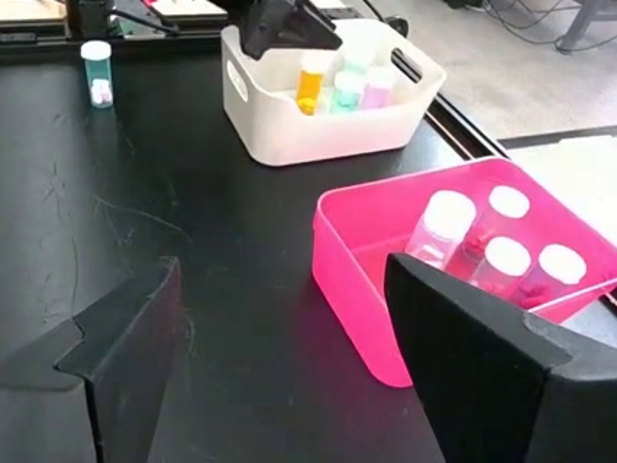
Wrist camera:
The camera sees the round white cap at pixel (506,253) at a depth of 306 mm.
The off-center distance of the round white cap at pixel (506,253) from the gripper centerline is 158 mm to the right.
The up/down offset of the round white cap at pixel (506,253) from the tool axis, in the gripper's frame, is 85 mm down.
